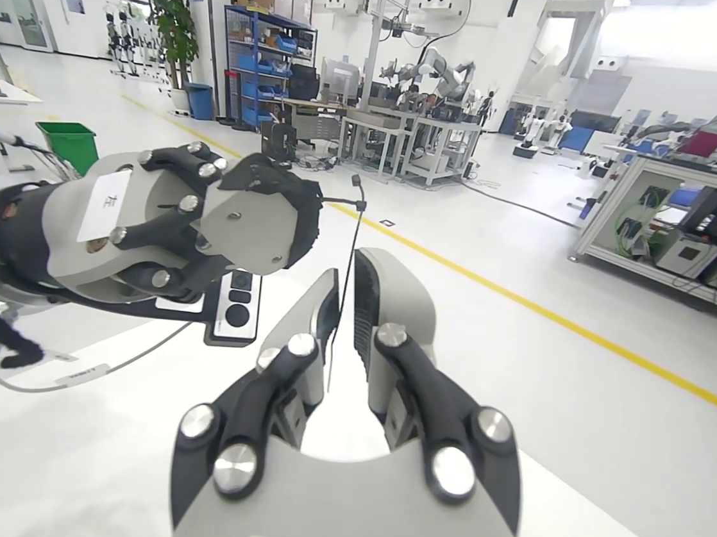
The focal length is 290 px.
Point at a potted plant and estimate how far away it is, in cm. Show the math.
Position in the image: (172, 17)
Opposite edges: (162, 41), (195, 34)
Size in pixels = sqrt((195 - 162)^2 + (41 - 34)^2) = 34 px
True size ≈ 48.9 cm
Depth = focal length * true size / size in pixels = 290 * 48.9 / 34 = 417.1 cm
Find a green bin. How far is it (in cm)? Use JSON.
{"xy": [72, 141], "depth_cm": 182.8}
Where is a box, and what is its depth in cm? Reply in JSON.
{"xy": [300, 13], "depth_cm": 424.8}
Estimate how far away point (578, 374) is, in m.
1.49
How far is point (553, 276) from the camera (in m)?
2.33
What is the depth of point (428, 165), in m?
3.79
